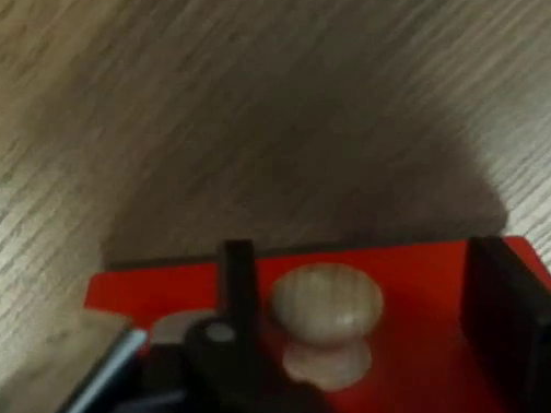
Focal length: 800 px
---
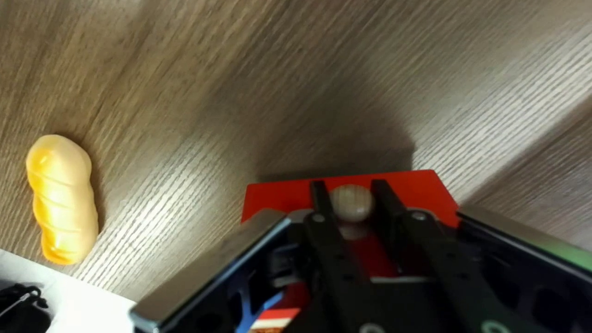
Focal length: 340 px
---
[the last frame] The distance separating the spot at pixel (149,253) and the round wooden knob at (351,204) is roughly 185 millimetres.
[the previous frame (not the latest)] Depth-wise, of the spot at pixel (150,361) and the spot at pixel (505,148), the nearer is the spot at pixel (150,361).
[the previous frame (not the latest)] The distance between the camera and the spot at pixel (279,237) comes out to 217 millimetres.
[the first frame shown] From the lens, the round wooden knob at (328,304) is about 182 millimetres away.
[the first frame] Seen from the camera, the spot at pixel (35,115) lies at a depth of 196 millimetres.
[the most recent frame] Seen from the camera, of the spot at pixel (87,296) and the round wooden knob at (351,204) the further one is the spot at pixel (87,296).
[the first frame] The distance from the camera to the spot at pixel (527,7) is 187 millimetres.
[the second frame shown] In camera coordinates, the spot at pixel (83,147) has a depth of 212 millimetres.
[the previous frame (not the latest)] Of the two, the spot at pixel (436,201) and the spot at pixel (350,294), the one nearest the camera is the spot at pixel (350,294).
